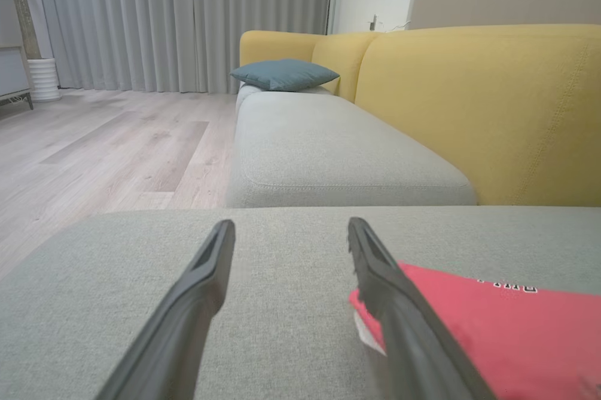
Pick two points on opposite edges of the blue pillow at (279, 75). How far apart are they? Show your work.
True size ~ 64.2 cm
Opposite edges: (231, 75), (338, 75)
Apparent size = 338 - 231 = 107 px
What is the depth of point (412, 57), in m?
1.027
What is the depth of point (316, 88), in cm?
184.8
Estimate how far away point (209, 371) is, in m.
0.206
